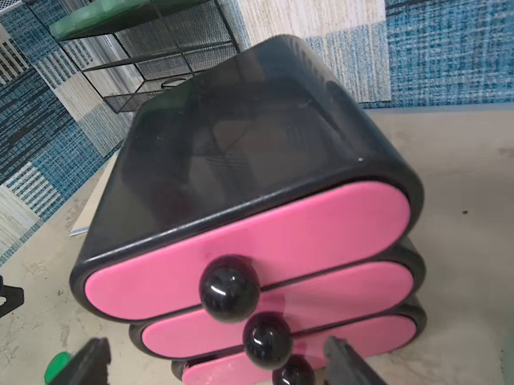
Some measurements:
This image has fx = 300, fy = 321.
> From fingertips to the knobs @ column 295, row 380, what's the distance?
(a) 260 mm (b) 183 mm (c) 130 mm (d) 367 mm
(c)
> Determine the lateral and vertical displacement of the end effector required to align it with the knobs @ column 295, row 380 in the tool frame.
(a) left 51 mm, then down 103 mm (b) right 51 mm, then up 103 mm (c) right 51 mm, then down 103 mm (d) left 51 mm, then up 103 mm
(c)
